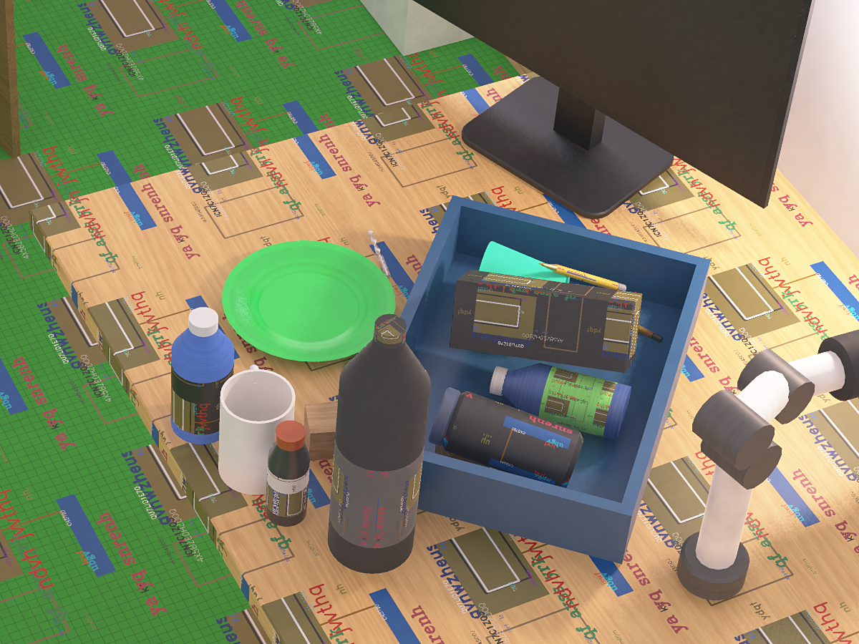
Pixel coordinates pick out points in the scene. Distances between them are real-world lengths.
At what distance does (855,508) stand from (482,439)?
41.3cm

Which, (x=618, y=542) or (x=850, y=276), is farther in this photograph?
(x=850, y=276)

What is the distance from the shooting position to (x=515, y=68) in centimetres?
412.6

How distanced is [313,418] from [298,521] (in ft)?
0.38

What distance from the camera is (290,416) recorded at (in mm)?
2545

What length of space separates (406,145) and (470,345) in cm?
41.3

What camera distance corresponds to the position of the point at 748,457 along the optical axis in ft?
7.81

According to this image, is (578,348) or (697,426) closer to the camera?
(697,426)

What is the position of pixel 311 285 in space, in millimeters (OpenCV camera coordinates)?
(-132, -41, 2818)

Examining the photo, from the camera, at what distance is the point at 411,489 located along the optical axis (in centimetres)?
246.7

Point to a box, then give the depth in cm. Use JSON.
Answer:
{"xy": [545, 320], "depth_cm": 265.3}

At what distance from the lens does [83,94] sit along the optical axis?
4001mm

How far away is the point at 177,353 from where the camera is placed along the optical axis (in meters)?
2.57

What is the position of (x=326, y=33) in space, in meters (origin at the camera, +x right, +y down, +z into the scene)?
(-0.170, -0.478, 4.159)

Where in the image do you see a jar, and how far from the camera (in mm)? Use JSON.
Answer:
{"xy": [505, 438], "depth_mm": 2558}

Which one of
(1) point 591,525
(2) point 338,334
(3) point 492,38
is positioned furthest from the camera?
(3) point 492,38

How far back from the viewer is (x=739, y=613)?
8.312ft

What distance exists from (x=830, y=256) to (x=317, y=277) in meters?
0.60

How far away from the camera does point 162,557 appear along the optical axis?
3.34 m
